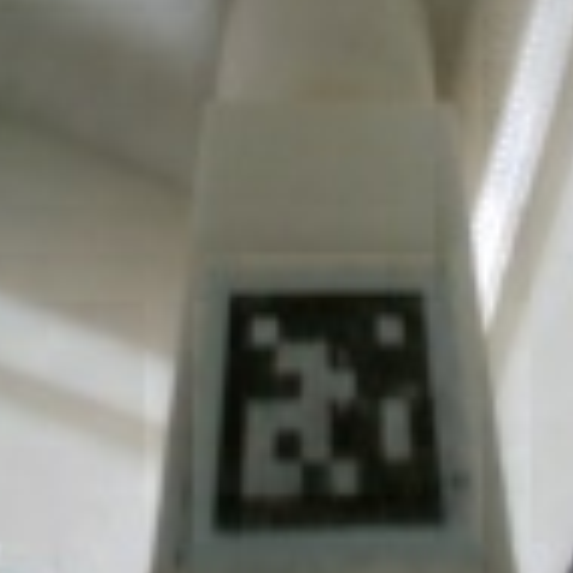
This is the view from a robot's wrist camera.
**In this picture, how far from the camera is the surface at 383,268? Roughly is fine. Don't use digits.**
Ninety-seven millimetres.

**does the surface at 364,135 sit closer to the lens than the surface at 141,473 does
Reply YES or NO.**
YES.

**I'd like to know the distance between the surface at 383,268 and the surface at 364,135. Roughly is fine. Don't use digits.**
Fifteen millimetres.

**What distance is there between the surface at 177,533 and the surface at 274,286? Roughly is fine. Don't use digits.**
Twenty-one millimetres.

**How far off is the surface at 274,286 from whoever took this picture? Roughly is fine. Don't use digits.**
Ninety-six millimetres.

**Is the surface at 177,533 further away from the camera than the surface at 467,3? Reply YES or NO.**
NO.

